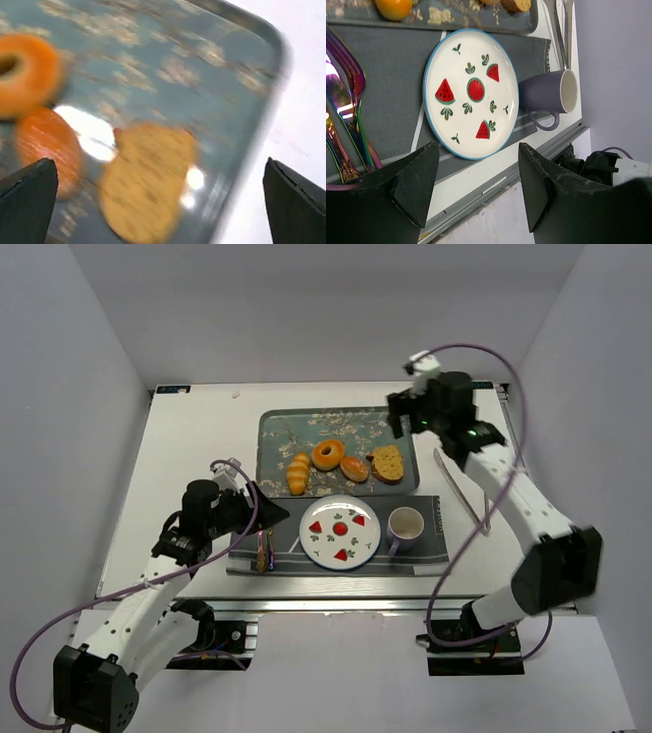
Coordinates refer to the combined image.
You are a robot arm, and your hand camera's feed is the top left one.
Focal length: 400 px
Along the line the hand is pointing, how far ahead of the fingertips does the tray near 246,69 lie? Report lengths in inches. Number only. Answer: 9.3
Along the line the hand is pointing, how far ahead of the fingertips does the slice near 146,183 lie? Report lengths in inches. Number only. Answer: 4.2
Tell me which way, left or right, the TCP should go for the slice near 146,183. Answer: left
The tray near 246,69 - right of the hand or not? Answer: yes
